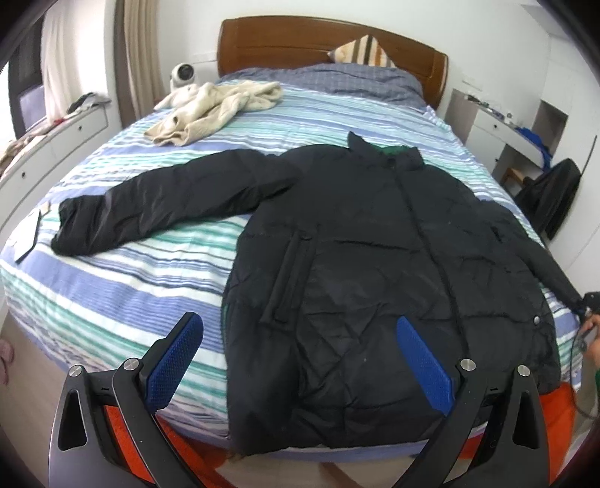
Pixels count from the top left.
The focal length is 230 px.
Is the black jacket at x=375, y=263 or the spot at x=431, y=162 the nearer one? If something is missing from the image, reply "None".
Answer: Of the black jacket at x=375, y=263 and the spot at x=431, y=162, the one in front from the camera's view is the black jacket at x=375, y=263.
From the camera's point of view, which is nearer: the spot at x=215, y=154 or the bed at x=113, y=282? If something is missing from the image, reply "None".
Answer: Of the spot at x=215, y=154 and the bed at x=113, y=282, the lower depth value goes to the bed at x=113, y=282.
